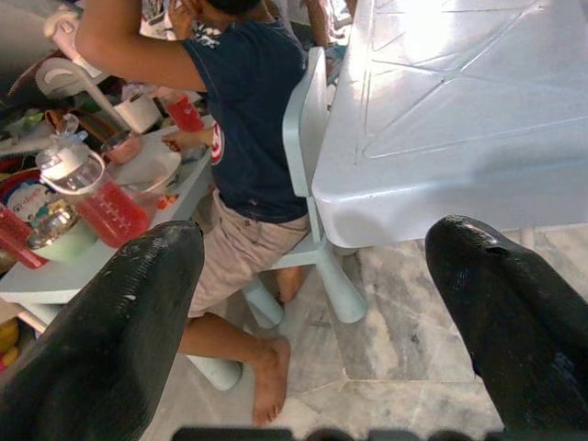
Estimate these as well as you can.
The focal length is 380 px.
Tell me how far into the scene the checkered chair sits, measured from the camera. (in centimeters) I can't tell, because I don't see any checkered chair.
Which one is farther, camera-wise: the spot at pixel <222, 232> or the spot at pixel <305, 295>? The spot at pixel <305, 295>
The spot at pixel <548, 279> from the spot at pixel <470, 60>, distance? (in centimeters) Roughly 27.1 cm
Give a pixel on a pale chair, and its distance along the optical axis in centimeters. <303, 139>, 60.2 cm
